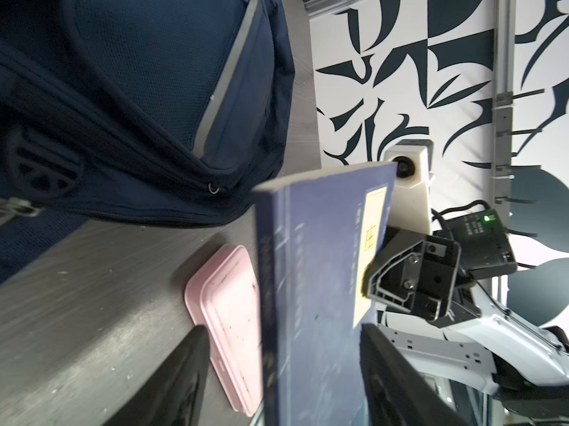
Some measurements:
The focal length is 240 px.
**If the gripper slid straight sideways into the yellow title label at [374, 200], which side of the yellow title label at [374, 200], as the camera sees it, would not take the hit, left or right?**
Right

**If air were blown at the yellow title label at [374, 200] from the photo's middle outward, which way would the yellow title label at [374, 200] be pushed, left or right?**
Right

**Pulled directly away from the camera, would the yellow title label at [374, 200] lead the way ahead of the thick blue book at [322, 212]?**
Yes

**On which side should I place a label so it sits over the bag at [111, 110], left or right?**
Left

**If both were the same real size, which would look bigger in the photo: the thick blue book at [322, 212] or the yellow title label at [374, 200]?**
The thick blue book

